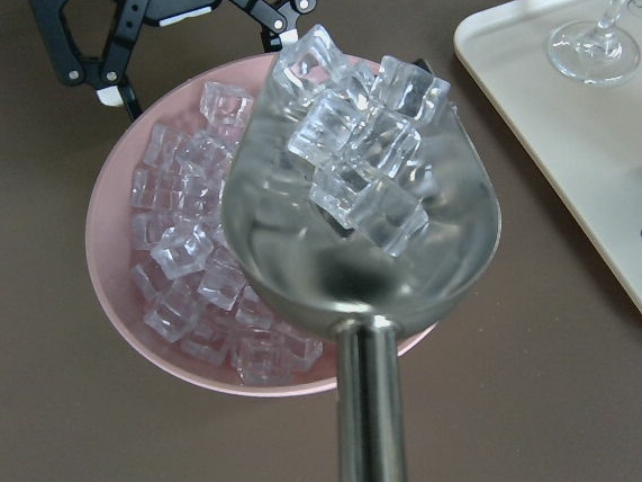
* **viewer distance to the point at (527,95):** 15.6 inches
* **the point at (527,95) / the point at (294,451) distance:** 12.0 inches
* **range to the point at (634,440):** 11.0 inches
* **viewer distance to the point at (294,451):** 11.5 inches
* **the point at (493,333) observed depth:** 12.3 inches
* **farther of the point at (168,305) and the point at (70,407):** the point at (70,407)
* **the point at (588,480) z distance from camera:** 10.8 inches
